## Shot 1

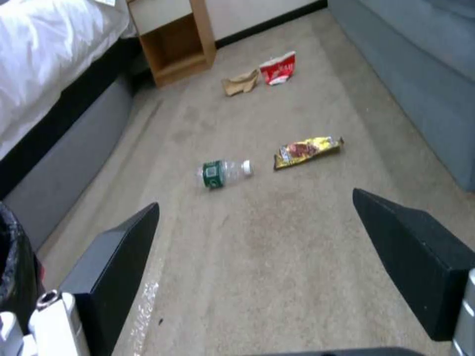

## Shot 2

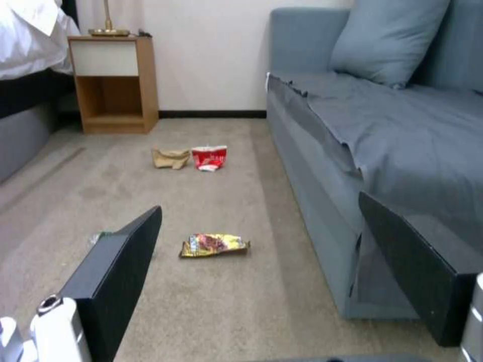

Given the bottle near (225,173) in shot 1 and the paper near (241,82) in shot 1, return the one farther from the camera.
the paper
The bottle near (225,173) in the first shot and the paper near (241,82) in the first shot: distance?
approximately 21.7 in
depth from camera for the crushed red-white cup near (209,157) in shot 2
approximately 46.2 in
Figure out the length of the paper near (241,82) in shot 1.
approximately 6.7 in
